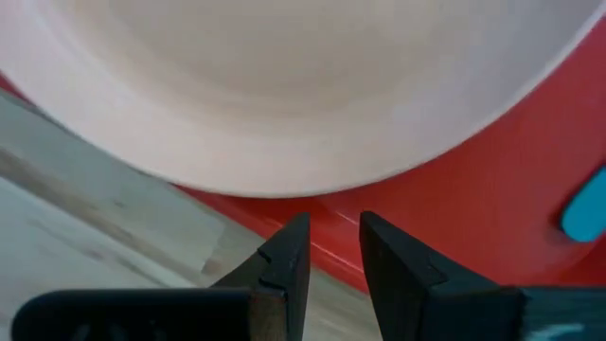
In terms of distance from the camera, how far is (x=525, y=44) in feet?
0.367

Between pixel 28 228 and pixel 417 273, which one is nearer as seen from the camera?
pixel 417 273

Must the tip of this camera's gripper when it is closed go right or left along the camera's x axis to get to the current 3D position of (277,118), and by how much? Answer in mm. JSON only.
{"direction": "left", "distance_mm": 24}

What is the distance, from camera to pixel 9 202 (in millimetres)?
177

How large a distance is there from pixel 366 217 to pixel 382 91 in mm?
62

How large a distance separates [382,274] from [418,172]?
0.081 metres

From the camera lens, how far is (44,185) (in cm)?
17.2

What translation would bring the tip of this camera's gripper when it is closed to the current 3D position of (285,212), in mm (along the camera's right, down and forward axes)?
(-21, 1, 41)

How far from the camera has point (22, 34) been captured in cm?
11.7

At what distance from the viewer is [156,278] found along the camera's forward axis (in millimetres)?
182

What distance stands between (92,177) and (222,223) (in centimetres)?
7.6

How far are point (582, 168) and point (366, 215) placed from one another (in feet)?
0.383

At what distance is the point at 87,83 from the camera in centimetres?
12.7

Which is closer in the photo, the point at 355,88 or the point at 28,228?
the point at 355,88

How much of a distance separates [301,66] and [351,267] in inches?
3.80

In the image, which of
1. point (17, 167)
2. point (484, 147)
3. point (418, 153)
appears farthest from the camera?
point (17, 167)

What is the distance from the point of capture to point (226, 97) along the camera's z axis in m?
0.142

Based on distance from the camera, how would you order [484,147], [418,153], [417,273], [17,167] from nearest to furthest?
[417,273] → [418,153] → [484,147] → [17,167]

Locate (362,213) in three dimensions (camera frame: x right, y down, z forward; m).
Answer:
(0.019, 0.014, 0.105)

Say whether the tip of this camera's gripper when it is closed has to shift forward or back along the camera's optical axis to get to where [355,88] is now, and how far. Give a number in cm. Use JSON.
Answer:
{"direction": "forward", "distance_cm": 2.7}

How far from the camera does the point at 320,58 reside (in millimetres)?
135

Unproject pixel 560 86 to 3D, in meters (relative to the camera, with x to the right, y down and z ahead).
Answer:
(0.111, -0.038, 0.134)

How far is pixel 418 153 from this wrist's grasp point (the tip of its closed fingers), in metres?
0.042

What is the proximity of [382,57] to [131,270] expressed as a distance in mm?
182

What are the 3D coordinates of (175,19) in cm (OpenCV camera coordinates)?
(-5.9, -6.8, 13.5)

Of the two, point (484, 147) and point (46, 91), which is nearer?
point (46, 91)

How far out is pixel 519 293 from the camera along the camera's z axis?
0.038 metres
